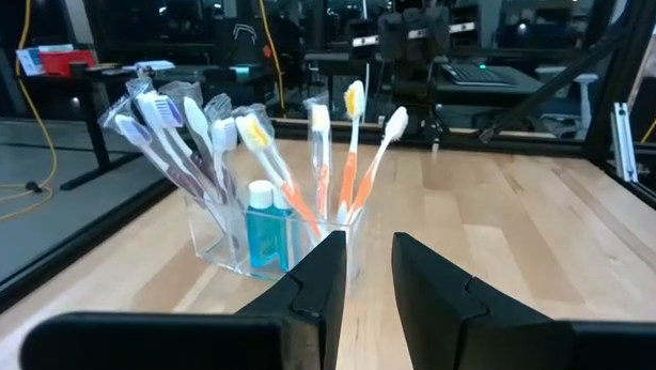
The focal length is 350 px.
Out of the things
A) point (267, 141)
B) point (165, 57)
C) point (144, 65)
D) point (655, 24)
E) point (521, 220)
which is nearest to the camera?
point (267, 141)

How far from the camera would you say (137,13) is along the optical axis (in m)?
3.593

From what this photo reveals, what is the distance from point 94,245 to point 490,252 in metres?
0.462

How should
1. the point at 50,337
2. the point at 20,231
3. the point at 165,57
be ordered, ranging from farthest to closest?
the point at 165,57 → the point at 20,231 → the point at 50,337

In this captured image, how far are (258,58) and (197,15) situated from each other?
3.295ft

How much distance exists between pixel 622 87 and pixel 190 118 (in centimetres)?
73.9

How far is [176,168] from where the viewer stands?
0.326 metres

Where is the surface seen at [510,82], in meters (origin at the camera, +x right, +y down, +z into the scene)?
(0.573, -0.321, 1.069)

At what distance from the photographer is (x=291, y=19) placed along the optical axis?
324.7cm

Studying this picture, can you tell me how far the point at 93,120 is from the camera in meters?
2.688

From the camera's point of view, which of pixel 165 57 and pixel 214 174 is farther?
pixel 165 57

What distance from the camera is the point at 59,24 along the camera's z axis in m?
3.603

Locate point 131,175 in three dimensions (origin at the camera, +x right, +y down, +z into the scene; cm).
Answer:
(-157.7, -7.3, 280.1)

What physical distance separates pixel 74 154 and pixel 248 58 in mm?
1830

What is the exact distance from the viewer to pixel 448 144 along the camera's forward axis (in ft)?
2.404

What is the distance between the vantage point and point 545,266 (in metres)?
0.375

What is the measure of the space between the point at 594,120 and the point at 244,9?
336.3 cm

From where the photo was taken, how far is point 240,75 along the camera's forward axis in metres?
2.206

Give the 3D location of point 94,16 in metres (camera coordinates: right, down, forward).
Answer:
(-2.422, -1.747, 3.610)

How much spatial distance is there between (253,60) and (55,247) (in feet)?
10.099

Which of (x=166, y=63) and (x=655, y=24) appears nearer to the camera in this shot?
(x=655, y=24)

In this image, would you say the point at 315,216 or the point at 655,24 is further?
the point at 655,24

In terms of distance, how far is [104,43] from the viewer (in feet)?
12.145
